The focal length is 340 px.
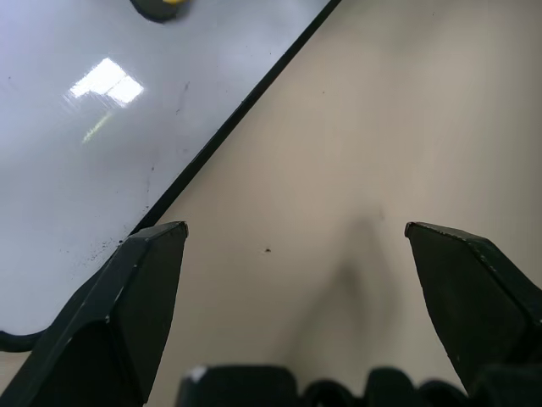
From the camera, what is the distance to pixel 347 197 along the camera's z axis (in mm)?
139

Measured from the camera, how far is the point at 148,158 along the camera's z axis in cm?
12.6

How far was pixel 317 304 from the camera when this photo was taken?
12.1 centimetres

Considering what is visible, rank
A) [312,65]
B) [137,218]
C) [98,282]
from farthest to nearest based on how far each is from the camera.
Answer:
[312,65]
[137,218]
[98,282]

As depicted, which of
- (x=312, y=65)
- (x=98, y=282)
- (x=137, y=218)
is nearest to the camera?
(x=98, y=282)

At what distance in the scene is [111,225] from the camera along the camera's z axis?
116 millimetres

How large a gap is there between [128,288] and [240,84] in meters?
0.111

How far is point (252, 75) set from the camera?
0.151 meters

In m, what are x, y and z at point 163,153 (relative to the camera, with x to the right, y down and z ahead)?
(-0.041, -0.020, 0.129)

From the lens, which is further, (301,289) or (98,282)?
(301,289)

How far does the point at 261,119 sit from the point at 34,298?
10.4cm

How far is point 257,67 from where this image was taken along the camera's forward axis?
153mm

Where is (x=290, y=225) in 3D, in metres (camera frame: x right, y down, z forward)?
(0.007, 0.008, 0.130)

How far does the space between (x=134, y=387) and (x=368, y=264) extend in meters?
0.092

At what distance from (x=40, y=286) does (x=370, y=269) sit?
4.47 inches

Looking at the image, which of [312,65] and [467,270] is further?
[312,65]

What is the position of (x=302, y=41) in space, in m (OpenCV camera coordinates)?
(0.016, -0.082, 0.167)

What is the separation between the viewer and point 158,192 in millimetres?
125

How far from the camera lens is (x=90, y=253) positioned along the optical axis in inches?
4.38

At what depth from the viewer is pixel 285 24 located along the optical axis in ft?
0.540

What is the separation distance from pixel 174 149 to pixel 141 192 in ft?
0.069

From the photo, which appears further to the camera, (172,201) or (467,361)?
(172,201)

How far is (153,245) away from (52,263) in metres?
0.054
